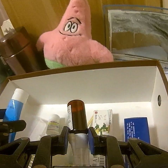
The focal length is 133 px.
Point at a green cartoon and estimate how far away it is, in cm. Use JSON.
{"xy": [102, 122], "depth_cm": 25.5}
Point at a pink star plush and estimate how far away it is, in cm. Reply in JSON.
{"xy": [73, 46], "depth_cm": 31.1}
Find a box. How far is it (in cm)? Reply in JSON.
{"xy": [78, 82], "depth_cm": 27.3}
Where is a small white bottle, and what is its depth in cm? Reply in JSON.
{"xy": [53, 123], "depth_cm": 28.6}
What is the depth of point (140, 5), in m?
0.265
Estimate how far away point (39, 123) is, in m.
0.330
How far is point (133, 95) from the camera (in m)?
0.274
